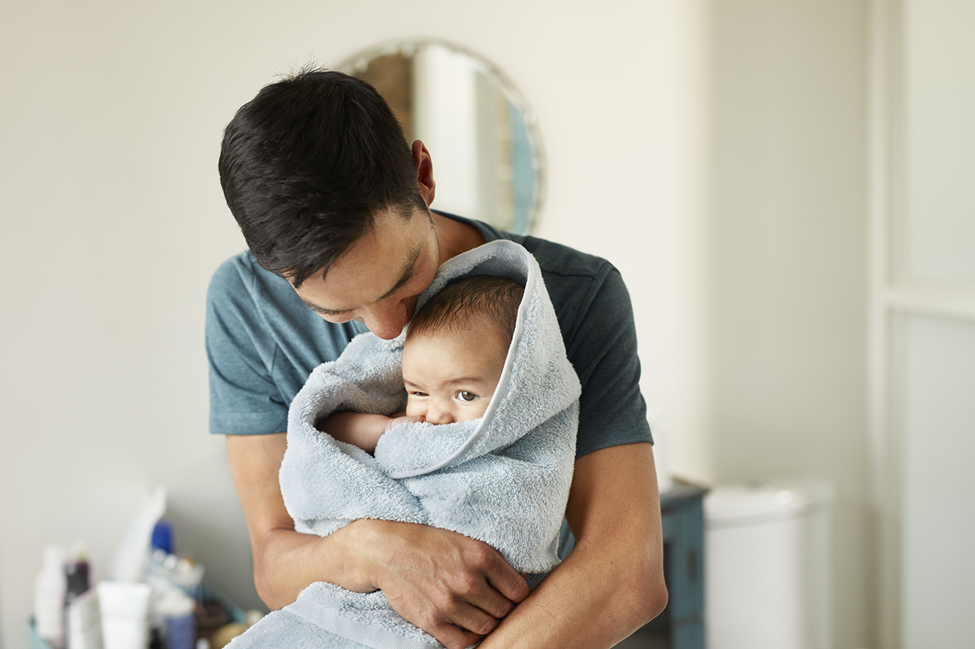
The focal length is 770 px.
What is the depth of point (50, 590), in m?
1.627
